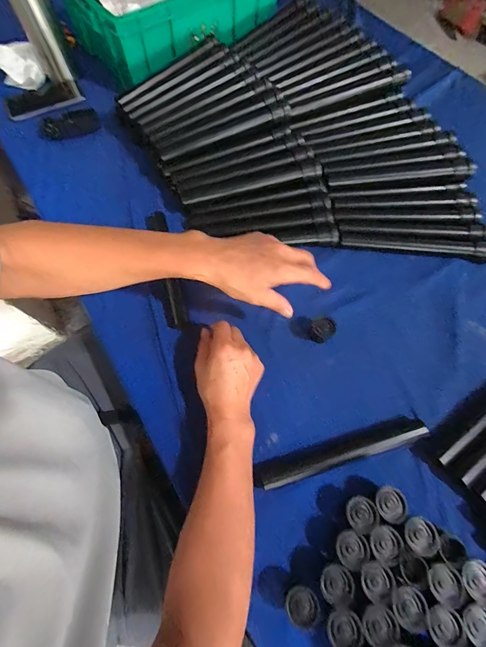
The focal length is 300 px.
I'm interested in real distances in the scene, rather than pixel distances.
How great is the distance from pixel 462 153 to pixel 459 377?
15.28 inches

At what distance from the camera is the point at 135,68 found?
0.650 meters

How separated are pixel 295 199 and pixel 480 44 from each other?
228.4cm

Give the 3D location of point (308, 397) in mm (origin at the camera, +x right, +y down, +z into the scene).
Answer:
(90, 102, 421)

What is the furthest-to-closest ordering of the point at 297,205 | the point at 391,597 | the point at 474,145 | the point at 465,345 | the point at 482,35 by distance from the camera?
the point at 482,35
the point at 474,145
the point at 297,205
the point at 465,345
the point at 391,597

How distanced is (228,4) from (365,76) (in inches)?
12.64

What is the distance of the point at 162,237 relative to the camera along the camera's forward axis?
0.343 m

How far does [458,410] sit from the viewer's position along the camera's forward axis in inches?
16.16

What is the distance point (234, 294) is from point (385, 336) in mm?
253

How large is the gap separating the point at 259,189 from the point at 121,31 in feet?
1.290

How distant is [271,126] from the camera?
551mm

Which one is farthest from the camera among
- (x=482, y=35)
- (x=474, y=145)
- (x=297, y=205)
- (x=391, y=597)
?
(x=482, y=35)

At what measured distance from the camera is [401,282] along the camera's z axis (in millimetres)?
492

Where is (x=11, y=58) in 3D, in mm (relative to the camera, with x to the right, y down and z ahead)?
(-508, -581, 667)

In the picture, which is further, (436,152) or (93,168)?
(93,168)

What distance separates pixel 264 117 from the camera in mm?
549

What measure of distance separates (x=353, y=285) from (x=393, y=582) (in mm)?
375

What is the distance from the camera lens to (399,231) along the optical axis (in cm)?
51.9

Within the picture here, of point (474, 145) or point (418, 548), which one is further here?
point (474, 145)

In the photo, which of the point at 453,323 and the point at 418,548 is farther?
the point at 453,323

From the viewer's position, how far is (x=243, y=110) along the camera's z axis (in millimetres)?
556

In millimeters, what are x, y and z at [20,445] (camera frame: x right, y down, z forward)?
(-196, 108, 269)

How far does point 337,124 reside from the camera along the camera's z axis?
57.6 cm
